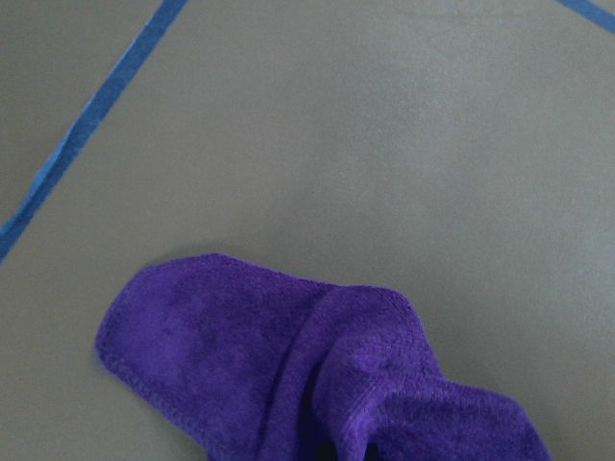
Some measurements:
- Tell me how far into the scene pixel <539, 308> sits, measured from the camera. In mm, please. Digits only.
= 210
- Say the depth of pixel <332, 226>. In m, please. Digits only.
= 0.206
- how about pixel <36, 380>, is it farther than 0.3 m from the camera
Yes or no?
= No
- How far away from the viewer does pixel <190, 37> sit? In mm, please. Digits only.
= 213
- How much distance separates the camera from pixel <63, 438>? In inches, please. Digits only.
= 7.1
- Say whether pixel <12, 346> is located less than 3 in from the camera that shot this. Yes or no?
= No
